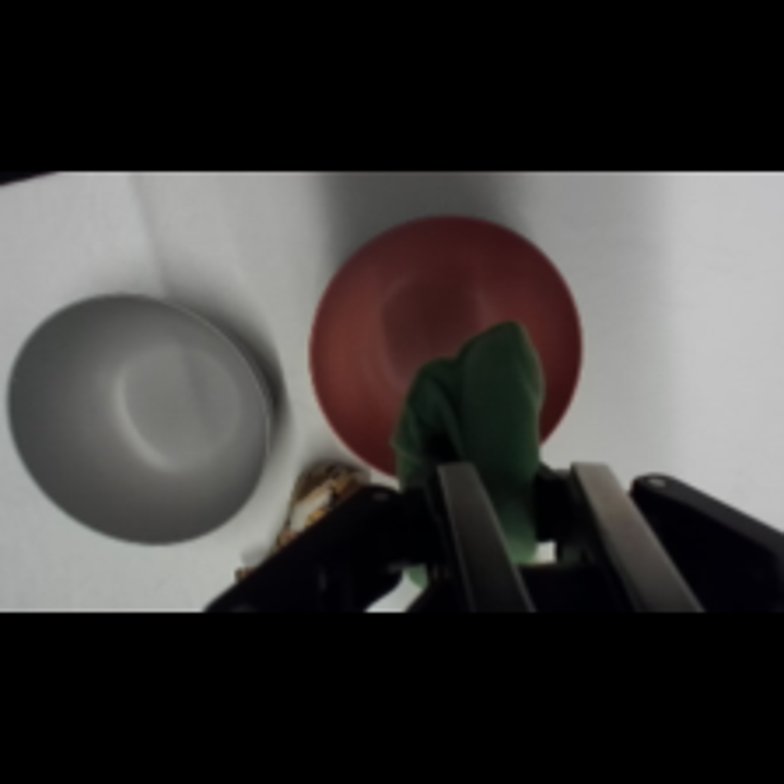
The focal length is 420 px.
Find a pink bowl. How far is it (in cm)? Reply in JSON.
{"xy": [404, 334], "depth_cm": 31.9}
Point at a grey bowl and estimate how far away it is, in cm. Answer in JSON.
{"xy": [141, 414], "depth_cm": 33.5}
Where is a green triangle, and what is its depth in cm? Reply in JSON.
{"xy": [474, 418], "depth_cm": 13.0}
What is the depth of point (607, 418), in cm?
34.0
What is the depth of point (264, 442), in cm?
32.0
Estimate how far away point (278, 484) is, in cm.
35.4
